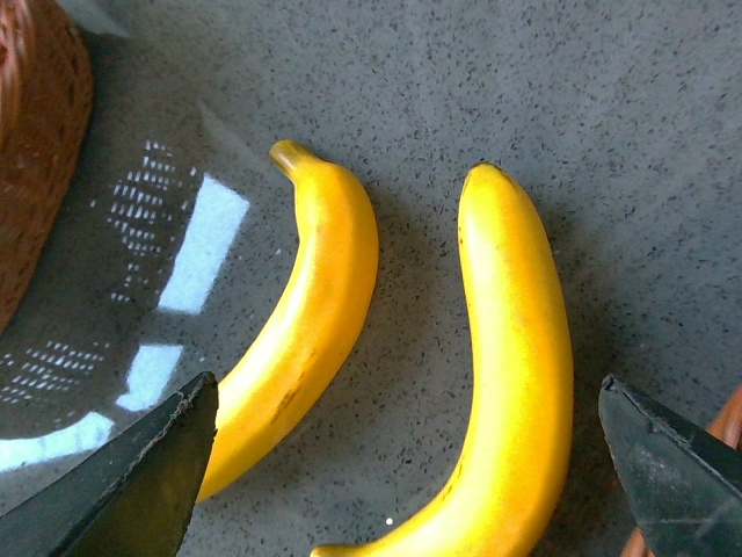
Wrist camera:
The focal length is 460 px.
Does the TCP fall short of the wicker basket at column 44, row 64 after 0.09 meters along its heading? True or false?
true
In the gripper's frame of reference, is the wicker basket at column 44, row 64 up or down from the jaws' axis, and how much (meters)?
0.050 meters up
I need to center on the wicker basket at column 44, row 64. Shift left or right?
left
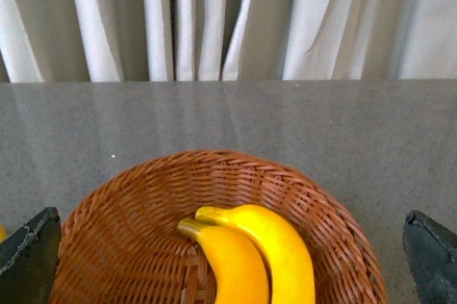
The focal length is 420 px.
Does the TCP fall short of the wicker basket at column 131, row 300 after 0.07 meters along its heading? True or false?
true
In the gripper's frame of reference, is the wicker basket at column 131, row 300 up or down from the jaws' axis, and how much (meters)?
0.213 meters down
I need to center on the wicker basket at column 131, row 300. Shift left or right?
left
